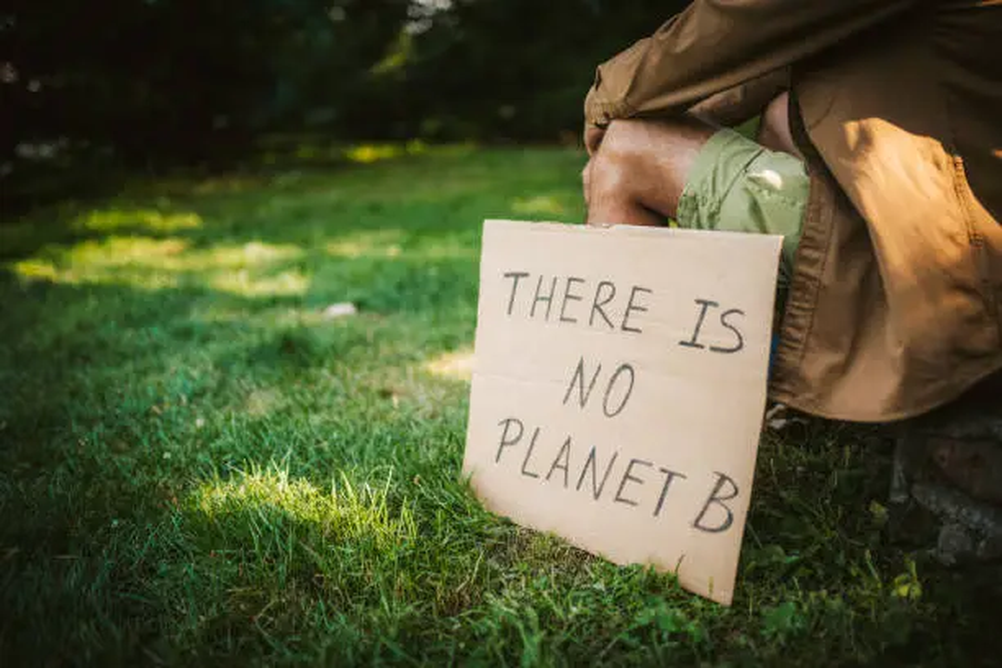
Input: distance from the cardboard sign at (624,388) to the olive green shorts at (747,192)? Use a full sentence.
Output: From the cardboard sign at (624,388) to the olive green shorts at (747,192) it is 30.4 cm.
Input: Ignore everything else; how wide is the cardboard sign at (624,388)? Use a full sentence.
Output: The breadth of the cardboard sign at (624,388) is about 39.5 cm.
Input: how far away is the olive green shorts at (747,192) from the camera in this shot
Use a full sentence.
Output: The z-distance from the camera to the olive green shorts at (747,192) is 114.9 cm.
